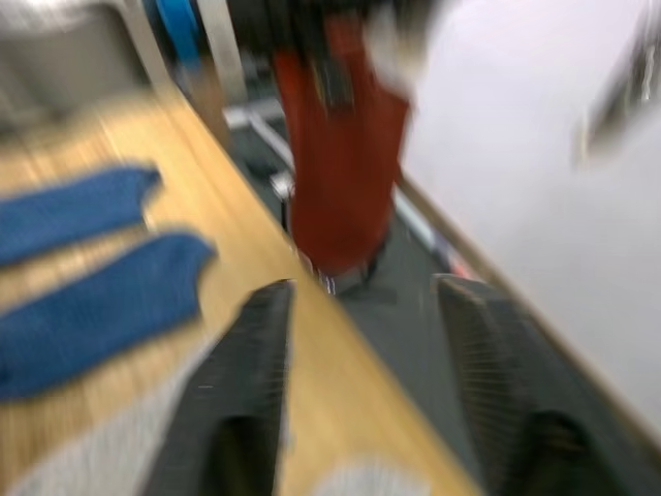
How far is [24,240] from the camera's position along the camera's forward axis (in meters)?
0.32

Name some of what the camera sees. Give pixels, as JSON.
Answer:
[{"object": "rust red sock", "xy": [341, 154]}]

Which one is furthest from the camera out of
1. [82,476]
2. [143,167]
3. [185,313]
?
[143,167]

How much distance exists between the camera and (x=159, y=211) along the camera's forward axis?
0.37 meters

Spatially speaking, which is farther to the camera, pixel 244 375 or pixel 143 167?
pixel 143 167

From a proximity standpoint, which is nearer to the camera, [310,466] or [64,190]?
[310,466]

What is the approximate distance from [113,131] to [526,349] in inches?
19.08

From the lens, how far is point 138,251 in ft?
1.06

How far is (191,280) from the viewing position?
0.31 metres

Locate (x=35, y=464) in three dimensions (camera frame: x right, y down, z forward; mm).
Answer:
(-165, 123, 223)

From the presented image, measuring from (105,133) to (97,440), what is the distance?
0.33 m

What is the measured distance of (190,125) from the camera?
1.529 feet

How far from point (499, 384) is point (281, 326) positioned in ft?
0.13

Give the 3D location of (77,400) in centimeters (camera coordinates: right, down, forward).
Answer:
(-15.8, 9.7, 24.8)

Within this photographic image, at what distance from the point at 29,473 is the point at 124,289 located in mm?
122

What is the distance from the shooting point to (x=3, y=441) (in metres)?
0.23

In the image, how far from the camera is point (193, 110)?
0.50 metres

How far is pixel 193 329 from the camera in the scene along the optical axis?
0.29 m
